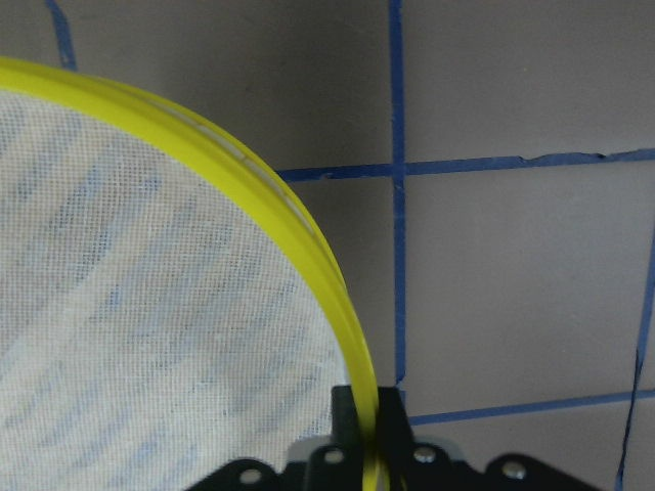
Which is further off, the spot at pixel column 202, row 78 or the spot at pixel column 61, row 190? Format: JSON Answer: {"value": "spot at pixel column 202, row 78"}
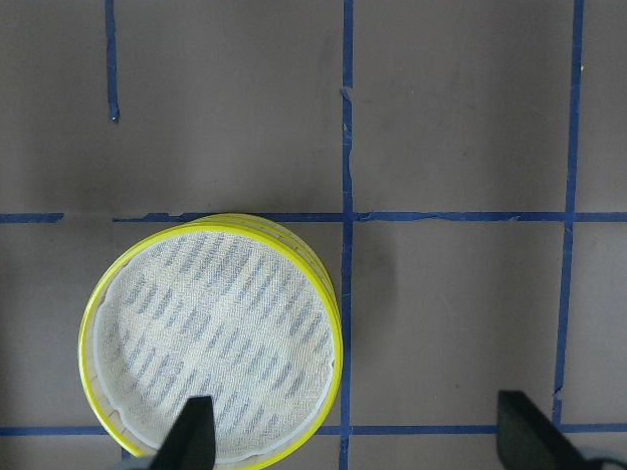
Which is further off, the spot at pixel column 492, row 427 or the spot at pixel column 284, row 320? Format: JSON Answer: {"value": "spot at pixel column 492, row 427"}
